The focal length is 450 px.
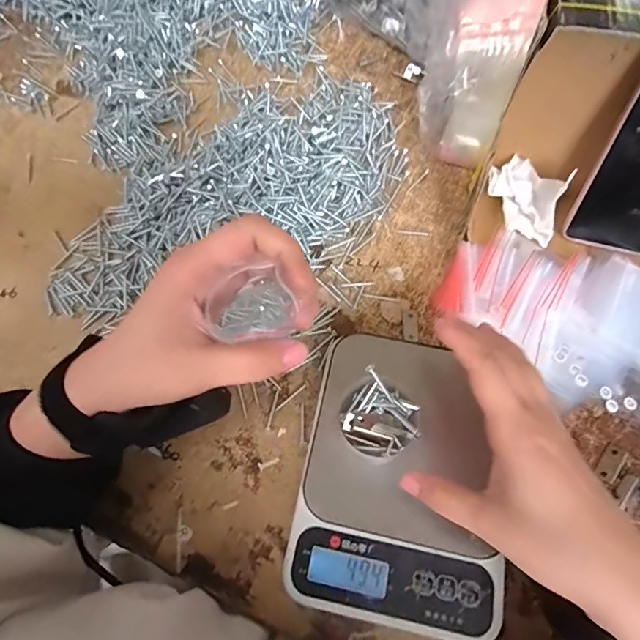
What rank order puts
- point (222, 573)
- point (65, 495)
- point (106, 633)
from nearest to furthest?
point (106, 633) → point (65, 495) → point (222, 573)

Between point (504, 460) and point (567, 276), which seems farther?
point (567, 276)

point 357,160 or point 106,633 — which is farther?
point 357,160

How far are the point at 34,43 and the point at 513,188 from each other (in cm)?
57.5

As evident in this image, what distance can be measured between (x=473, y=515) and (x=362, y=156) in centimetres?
34.4

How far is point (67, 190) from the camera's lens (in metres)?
0.45

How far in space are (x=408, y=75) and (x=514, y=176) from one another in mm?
190

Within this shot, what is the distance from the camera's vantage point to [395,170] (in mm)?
452

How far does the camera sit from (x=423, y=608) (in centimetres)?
29.4

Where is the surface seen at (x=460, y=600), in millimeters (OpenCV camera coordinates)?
(93, 185, 294)

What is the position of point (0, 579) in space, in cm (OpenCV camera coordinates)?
(-18.3, 14.9, 25.6)

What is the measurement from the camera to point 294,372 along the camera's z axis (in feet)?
1.23

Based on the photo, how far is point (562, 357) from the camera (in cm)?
36.8

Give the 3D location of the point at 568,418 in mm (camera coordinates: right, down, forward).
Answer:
(199, 79, 357)

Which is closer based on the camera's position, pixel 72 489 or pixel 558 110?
pixel 72 489

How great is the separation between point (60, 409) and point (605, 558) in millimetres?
275

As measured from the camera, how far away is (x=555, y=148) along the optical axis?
398 mm

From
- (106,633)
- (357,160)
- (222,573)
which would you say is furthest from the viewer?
(357,160)

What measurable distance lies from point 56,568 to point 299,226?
1.021 ft

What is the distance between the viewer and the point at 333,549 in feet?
1.01

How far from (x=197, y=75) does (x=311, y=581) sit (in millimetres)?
517

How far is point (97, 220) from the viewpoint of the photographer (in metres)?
0.43

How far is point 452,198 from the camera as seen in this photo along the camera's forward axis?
44.2 cm
